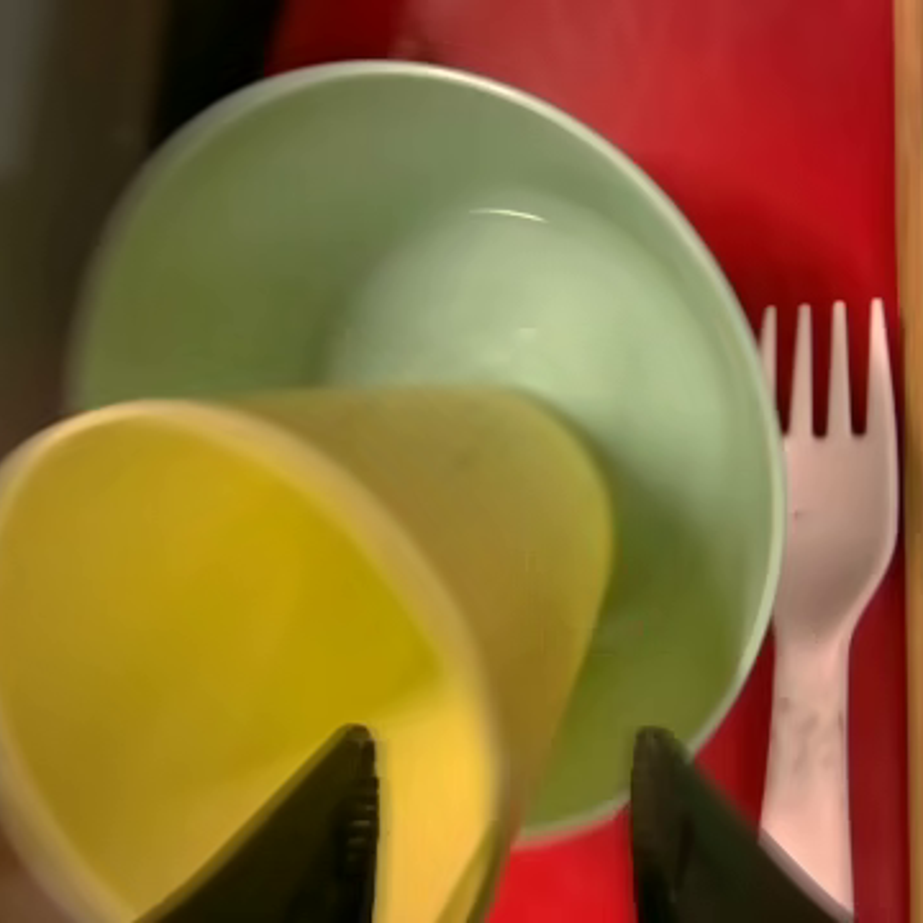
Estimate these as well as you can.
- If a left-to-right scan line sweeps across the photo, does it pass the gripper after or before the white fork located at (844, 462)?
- before
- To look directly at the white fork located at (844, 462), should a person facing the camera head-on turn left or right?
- left
